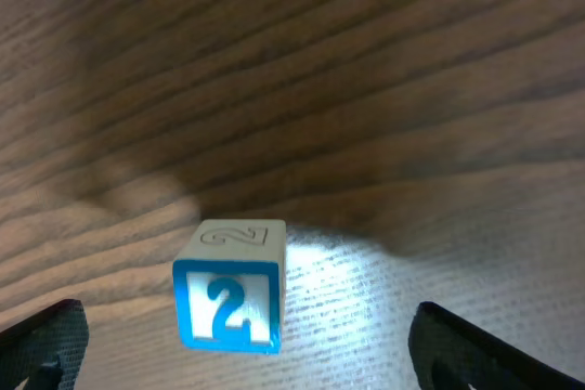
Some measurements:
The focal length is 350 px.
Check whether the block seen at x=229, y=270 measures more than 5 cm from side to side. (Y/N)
N.
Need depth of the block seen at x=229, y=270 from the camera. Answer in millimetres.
93
